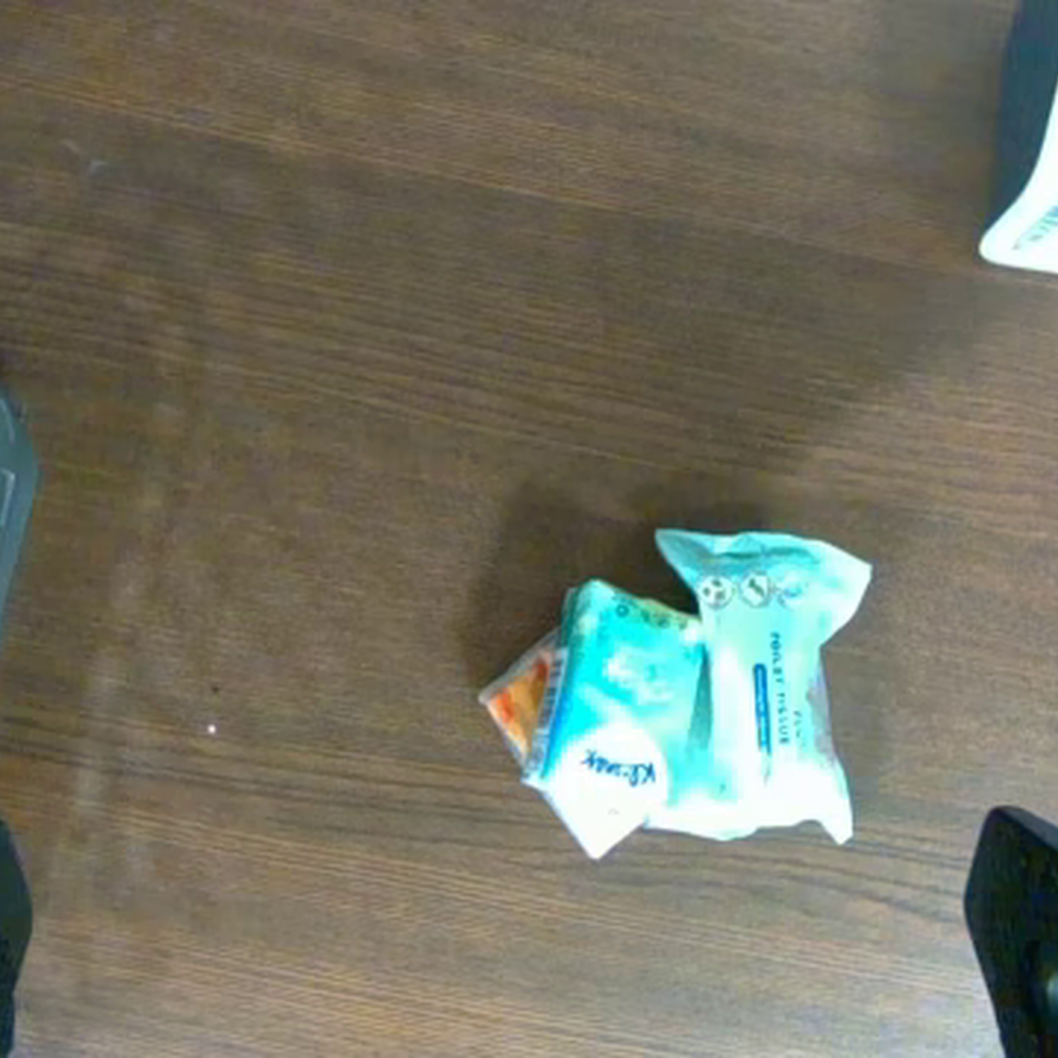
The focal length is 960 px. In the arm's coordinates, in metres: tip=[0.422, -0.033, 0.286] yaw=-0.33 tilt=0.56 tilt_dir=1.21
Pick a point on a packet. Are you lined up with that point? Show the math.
Packet: at (780, 586)
Going straight down, the gripper lands at: (483, 693)
Error right in the image ≈ 0.108 m
Error up in the image ≈ 0.041 m
Image right, in the arm's axes = (cos(yaw), sin(yaw)) = (cos(-0.33), sin(-0.33)) = (0.946, -0.324)
Image up, in the arm's axes = (-sin(yaw), cos(yaw)) = (0.324, 0.946)
Move = error right × image right + error up × image up = 0.108 × (0.946, -0.324) + 0.041 × (0.324, 0.946) = (0.115, 0.004) m
New position = tip + move = (0.422, -0.033) + (0.115, 0.004) = (0.537, -0.029) m
Distance to move = √(0.115² + 0.004²) = 0.115 m
Lined up (within 0.02 m)? 0.115 ≥ 0.02, so no
